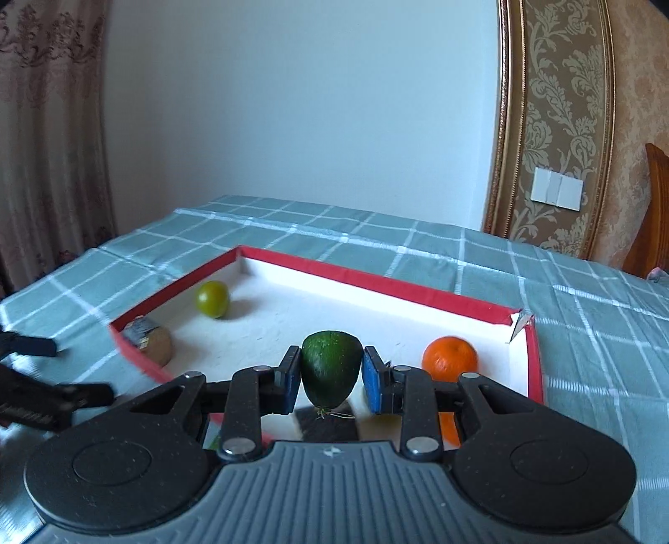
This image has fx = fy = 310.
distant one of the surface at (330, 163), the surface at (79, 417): surface at (330, 163)
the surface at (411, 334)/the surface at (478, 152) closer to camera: surface at (411, 334)
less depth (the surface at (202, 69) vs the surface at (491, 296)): surface at (491, 296)
